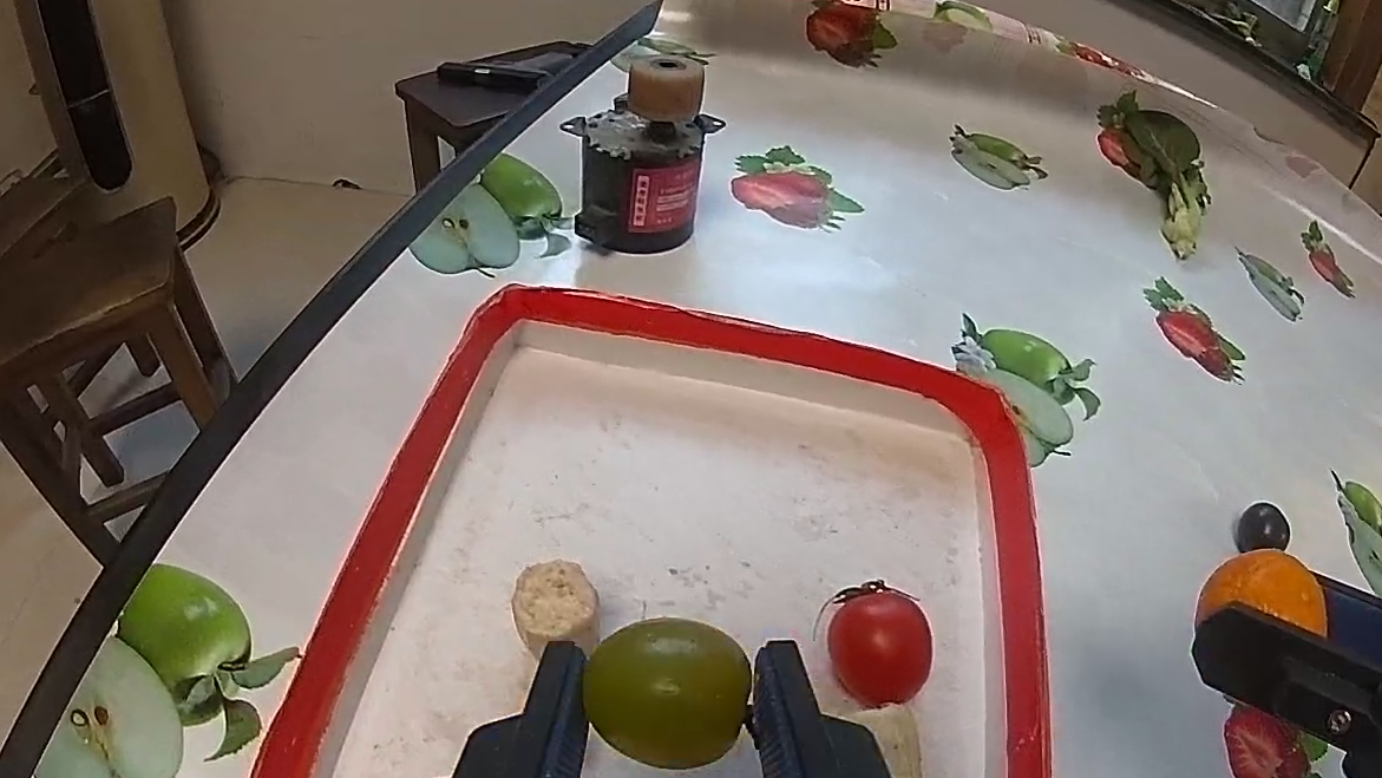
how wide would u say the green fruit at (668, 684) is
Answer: 2.6 cm
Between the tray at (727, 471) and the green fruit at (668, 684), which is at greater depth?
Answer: the tray
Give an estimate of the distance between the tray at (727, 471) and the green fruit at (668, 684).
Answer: 15.8 cm
